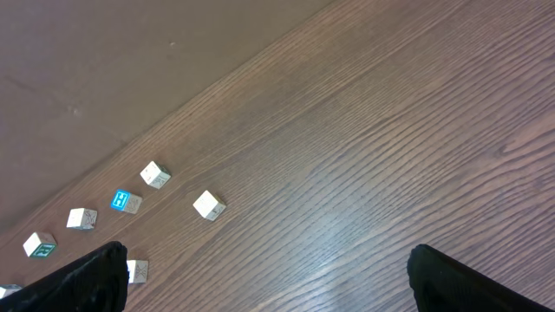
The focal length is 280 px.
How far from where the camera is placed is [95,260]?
0.078m

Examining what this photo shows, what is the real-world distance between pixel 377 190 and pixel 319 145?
0.105m

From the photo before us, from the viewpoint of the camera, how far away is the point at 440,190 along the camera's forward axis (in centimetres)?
34.8

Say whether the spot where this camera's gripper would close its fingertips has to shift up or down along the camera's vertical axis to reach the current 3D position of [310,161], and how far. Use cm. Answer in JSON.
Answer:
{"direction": "up", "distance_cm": 2.4}

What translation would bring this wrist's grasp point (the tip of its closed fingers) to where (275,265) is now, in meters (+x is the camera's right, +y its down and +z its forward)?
(0.001, 0.114, 0.280)

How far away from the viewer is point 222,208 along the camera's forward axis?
0.423 metres

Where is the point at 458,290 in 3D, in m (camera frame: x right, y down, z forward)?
(0.047, 0.035, 0.072)

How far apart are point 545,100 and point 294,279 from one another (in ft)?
1.277

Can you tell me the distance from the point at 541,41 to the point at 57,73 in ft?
2.201

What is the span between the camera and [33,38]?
35.0 cm

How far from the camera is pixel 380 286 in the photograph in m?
0.329

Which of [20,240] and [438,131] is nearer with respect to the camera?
[438,131]

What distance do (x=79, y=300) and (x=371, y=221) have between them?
13.42 inches

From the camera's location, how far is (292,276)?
0.363 meters

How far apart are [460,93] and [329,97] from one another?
18.1 centimetres

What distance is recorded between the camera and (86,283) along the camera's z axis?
7.2 cm

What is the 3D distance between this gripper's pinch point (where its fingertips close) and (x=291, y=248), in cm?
29.7

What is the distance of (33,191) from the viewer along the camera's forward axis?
533 millimetres

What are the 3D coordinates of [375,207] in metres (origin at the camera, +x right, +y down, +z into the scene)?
(0.130, 0.069, 0.364)

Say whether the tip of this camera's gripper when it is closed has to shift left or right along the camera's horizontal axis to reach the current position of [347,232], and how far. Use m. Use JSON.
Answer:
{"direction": "right", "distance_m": 0.094}

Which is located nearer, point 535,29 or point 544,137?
point 544,137

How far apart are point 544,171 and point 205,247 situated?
440 mm

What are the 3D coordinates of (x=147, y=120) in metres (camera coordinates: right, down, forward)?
(-0.241, -0.065, 0.532)

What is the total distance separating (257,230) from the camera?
40.0 cm

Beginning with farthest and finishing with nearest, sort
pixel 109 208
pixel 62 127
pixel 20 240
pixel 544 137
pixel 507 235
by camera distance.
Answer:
pixel 20 240
pixel 109 208
pixel 62 127
pixel 544 137
pixel 507 235

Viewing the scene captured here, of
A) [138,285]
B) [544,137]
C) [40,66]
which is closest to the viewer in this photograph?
[544,137]
